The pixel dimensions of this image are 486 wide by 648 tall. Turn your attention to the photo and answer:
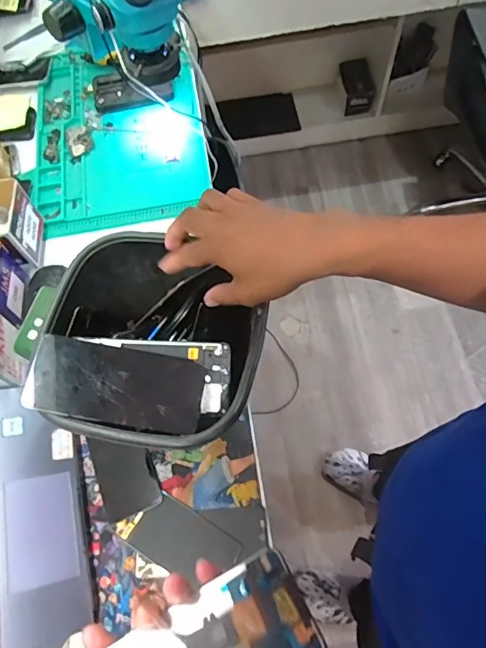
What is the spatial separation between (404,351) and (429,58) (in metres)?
1.114

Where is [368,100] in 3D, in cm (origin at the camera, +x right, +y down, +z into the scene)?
(46.5, -83.0, 170.7)

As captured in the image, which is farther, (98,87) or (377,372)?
(377,372)

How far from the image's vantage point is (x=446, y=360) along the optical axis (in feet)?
4.746

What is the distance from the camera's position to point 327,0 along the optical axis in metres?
1.038

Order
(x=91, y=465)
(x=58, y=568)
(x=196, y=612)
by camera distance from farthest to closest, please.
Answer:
1. (x=91, y=465)
2. (x=58, y=568)
3. (x=196, y=612)

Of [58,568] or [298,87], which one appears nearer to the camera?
[58,568]

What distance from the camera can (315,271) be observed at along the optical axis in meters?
0.373

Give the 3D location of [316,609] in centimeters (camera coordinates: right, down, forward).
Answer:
(18.6, 72.1, 115.9)

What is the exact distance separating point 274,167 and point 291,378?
0.834 meters

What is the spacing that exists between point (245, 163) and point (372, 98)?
524 millimetres

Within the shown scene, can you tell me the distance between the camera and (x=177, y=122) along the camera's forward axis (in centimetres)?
83.4

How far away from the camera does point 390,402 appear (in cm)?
144.6

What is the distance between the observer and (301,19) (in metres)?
1.063

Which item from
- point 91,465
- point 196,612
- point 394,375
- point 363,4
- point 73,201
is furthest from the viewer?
point 394,375

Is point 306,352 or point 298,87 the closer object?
point 306,352

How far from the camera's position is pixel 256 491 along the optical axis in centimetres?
58.4

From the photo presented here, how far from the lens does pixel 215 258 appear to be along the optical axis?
1.324 ft

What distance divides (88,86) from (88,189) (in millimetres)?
252

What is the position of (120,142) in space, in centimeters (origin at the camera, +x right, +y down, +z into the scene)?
(-22.4, -33.3, 84.1)

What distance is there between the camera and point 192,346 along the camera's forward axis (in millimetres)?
455

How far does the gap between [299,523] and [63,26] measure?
1.249m

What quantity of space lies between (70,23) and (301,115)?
4.104ft
